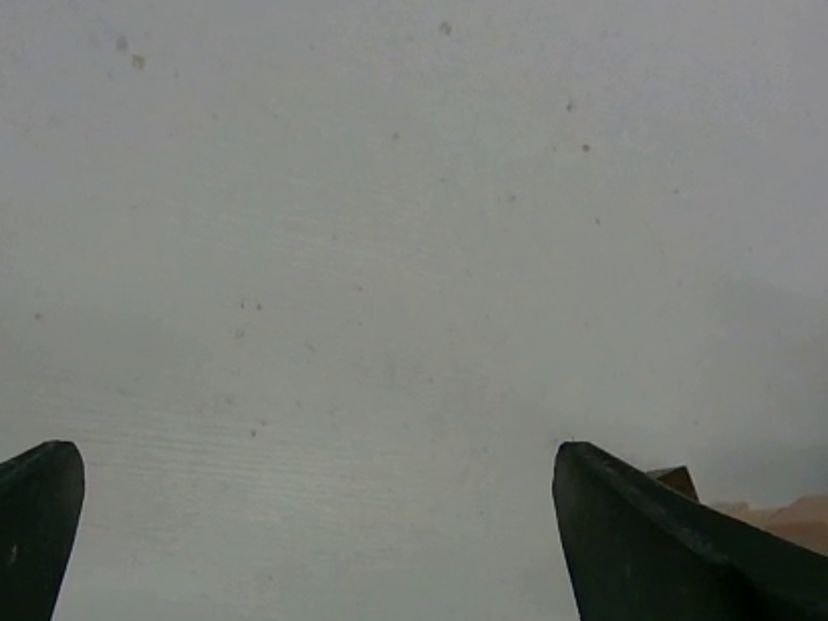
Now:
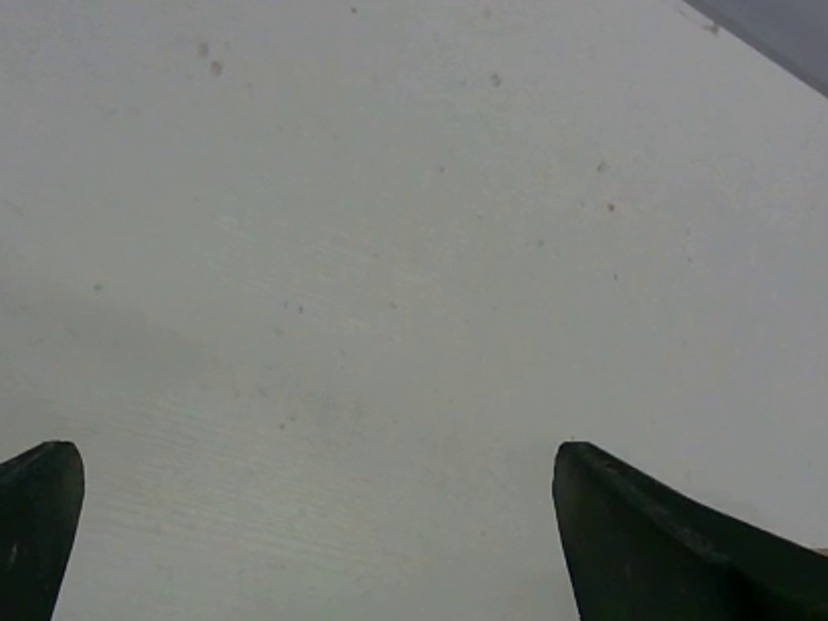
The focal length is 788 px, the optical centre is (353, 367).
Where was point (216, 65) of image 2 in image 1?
[138, 58]
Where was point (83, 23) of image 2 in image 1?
out of view
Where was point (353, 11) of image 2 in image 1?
out of view
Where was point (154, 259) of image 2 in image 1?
[95, 276]
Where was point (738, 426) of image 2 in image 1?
[746, 361]
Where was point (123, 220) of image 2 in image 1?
[58, 240]
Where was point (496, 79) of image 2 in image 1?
[446, 28]
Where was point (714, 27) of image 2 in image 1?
out of view
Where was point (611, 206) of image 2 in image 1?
[585, 147]
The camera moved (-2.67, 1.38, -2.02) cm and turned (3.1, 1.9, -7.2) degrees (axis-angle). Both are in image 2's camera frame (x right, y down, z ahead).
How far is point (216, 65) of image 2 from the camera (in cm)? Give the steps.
Match in image 1: (138, 58)
Lens distortion: small
With the camera's turn undone = (138, 58) rotated by (-3.1, -1.9, 7.2) degrees = (152, 78)
Shift in x = 152 − 216 = -64 px
Pixels from centre = 152 − 353 = -201 px
Depth = (focal length × move right − pixels from centre × move ahead) / shift = (788 × (-2.67) − (-201) × (-2.02)) / (-64) = (-2103.96 − 406.02) / (-64) = -2509.98 / (-64) = 39.2 cm
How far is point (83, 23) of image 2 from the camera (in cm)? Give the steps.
Match in image 1: out of view, so can't triangulate
Depth by eye ≈ 36.4 cm
